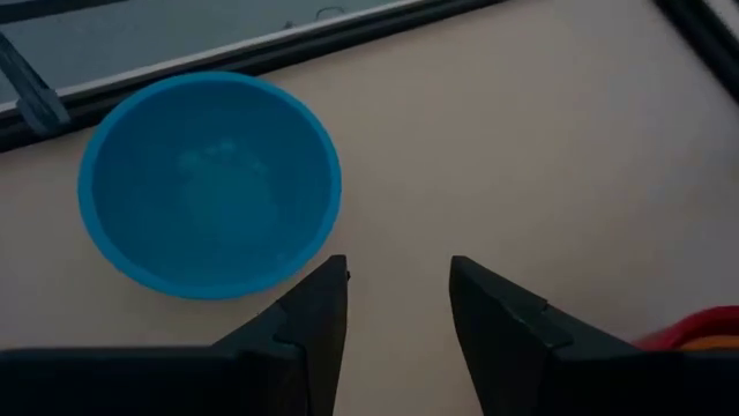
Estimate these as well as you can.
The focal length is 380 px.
(1) Tell me the sideways distance I'd have to cover to line up with the blue bowl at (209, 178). In mm, please. Reply in plain English.
Solution: 140 millimeters to the left, more or less.
(2) How far should the end effector advance along its axis to be level with the blue bowl? In mm, please. Reply in plain English.
Solution: Around 190 millimeters forward.
